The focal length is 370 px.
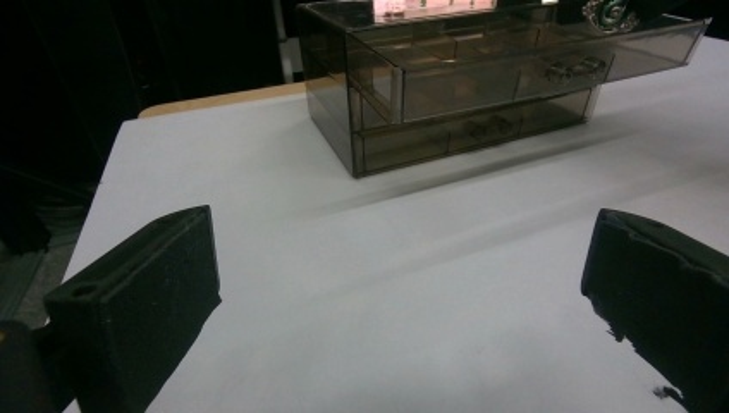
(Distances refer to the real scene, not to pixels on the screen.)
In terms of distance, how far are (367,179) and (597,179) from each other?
0.548 feet

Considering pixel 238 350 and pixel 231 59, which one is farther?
pixel 231 59

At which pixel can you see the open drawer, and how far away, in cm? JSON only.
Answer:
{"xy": [552, 64], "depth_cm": 21.7}

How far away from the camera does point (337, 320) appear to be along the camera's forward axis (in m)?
0.18

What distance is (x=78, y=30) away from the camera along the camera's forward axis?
85.3cm

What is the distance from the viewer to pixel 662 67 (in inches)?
9.90

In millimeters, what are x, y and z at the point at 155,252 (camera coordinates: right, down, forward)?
(-38, 8, 68)

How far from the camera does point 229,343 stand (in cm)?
17.7

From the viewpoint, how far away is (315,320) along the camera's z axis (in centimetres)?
18.5

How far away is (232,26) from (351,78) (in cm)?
110.0

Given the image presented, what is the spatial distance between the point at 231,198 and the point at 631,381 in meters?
0.25

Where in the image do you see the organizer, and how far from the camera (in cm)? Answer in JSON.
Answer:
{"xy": [482, 88], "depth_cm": 20.8}

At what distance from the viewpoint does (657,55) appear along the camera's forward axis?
24.1 cm

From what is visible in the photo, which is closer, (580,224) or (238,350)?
(238,350)

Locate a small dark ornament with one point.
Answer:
[611,12]

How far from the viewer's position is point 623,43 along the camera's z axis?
0.23 m

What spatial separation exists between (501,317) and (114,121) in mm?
1118

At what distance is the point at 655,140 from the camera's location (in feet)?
1.01

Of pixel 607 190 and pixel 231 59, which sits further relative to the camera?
pixel 231 59

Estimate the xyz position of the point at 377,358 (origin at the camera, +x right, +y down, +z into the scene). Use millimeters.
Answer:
(7, 69, 168)
